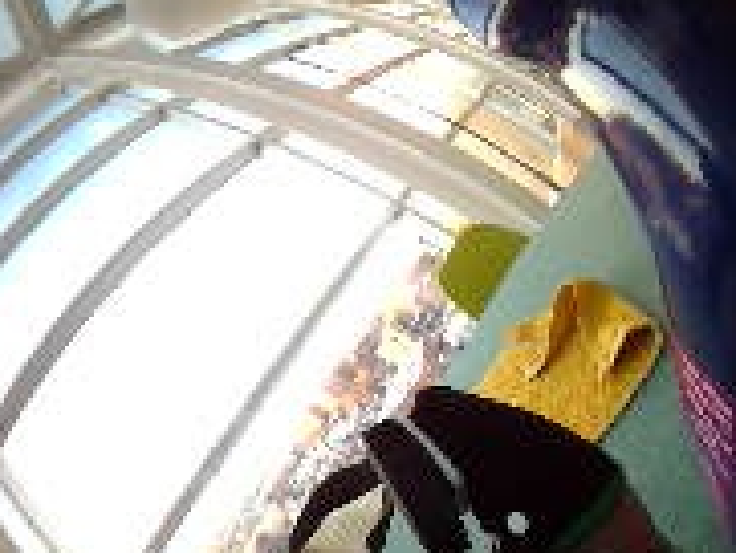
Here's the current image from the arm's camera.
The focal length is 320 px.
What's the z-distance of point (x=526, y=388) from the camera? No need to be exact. Point (x=526, y=388) appears at a camera distance of 35 cm.
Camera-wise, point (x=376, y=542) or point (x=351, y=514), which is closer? Weighing point (x=376, y=542) against point (x=351, y=514) for camera distance, the nearer is point (x=376, y=542).
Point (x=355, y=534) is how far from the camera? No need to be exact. The range from the camera to point (x=355, y=534) is 57 cm.
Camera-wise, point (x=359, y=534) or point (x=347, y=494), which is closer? Comparing how far point (x=359, y=534) and point (x=347, y=494) are from the camera, the nearer is point (x=359, y=534).
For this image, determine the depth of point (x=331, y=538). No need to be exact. Seen from the camera, point (x=331, y=538) lies at a depth of 57 cm.
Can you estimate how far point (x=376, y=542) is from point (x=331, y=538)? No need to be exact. The distance of point (x=331, y=538) from point (x=376, y=542) is about 22 cm.
